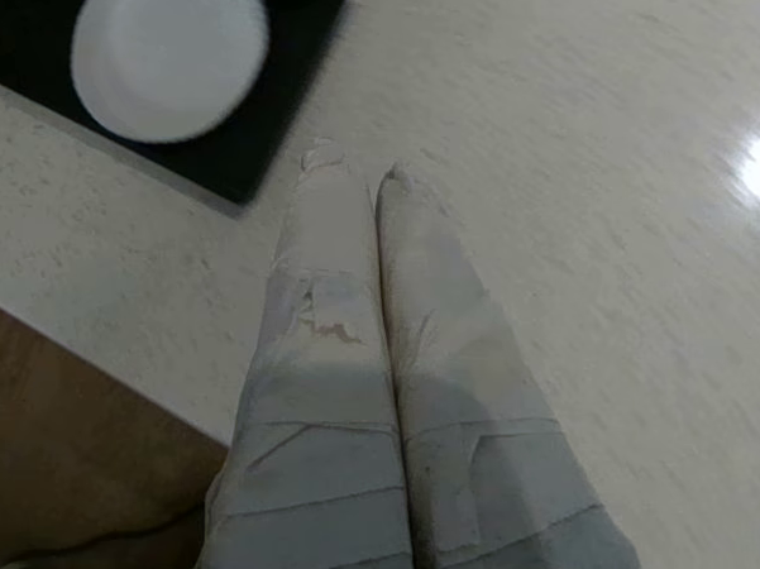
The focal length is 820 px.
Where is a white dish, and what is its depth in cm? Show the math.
Position in the image: (171, 41)
Edge pixels: (71, 44), (268, 44)
Apparent span = 268 - 71 = 197 px
Real span ~ 10.2 cm
Distance from the camera = focal length * real span / apparent span = 820 * 10.2 / 197 = 42.5 cm
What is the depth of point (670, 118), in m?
0.352
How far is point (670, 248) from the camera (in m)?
0.345
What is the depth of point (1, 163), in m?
0.443
